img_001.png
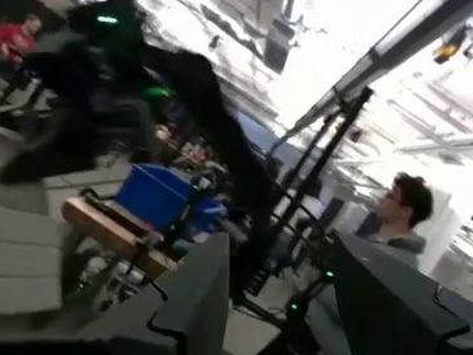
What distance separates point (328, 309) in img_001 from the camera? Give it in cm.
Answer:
174cm
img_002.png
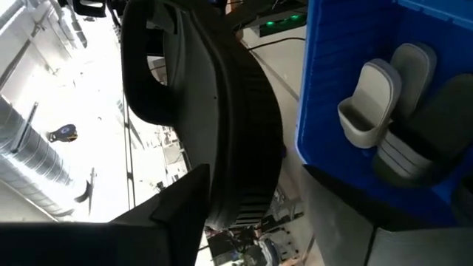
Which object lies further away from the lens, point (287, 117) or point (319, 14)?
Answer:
Point (287, 117)
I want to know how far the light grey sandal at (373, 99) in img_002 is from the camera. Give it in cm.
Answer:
48cm
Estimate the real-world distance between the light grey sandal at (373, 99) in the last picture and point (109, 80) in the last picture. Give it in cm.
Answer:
586cm
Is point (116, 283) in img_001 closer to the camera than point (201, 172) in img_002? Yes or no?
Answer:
No
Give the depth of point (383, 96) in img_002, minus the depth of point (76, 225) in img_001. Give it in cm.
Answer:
-119cm
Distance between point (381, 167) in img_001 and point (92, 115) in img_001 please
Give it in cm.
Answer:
449cm
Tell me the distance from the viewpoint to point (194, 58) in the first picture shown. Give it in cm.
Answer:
44cm
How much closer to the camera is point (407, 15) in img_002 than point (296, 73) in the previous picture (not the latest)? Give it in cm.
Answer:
433cm
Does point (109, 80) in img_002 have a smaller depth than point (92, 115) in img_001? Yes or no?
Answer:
No
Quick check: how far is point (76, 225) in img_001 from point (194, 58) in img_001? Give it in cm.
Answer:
136cm
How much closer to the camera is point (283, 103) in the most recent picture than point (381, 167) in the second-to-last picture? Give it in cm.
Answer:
138cm
